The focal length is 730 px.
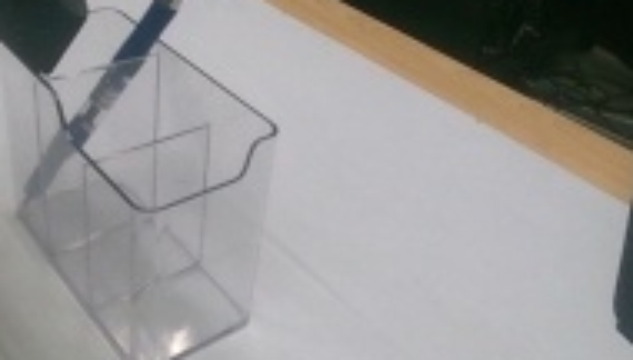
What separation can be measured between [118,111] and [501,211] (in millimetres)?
226

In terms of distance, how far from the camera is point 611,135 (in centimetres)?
199.0

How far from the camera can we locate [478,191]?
0.439 metres

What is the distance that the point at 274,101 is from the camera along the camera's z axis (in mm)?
489

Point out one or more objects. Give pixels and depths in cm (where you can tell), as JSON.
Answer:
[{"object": "blue ballpoint pen", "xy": [111, 88], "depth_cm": 30.6}, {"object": "clear plastic rectangular pen holder", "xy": [138, 205]}]

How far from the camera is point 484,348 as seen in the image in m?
0.339

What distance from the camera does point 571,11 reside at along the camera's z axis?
228.5 cm

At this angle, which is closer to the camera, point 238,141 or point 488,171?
point 238,141

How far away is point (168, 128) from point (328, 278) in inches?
4.21

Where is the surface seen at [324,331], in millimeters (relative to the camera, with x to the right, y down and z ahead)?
(2, 67, 330)

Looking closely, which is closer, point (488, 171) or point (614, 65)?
point (488, 171)

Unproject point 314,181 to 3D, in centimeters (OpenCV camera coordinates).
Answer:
(-0.2, 0.1, 42.2)

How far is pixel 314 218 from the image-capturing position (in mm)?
396

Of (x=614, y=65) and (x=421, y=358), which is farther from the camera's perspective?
(x=614, y=65)

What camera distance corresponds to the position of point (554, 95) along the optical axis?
83.71 inches

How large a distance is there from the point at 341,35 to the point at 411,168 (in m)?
0.231

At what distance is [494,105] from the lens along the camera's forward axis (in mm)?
574

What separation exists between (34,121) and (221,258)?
95 millimetres
